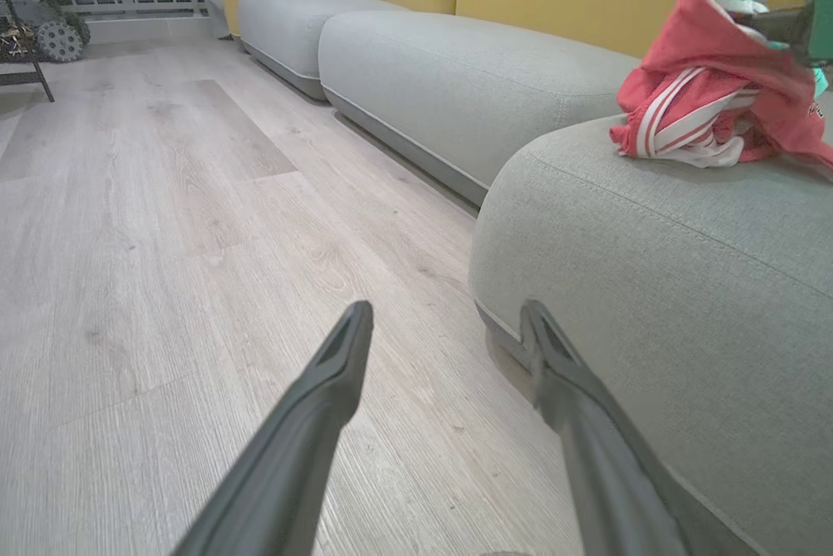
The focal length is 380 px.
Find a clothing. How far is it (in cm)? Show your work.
Position in the image: (706, 109)
Edges: (730, 165), (748, 27)
Apparent size = √((748 - 730)² + (165 - 27)²) = 139 px
Real size ≈ 11.9 cm
Depth = focal length × real size / apparent size = 380 × 11.9 / 139 = 32.5 cm
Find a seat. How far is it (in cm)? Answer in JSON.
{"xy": [736, 324], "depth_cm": 29.3}
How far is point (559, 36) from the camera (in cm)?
123.7
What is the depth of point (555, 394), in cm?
8.4
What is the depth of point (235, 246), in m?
0.797
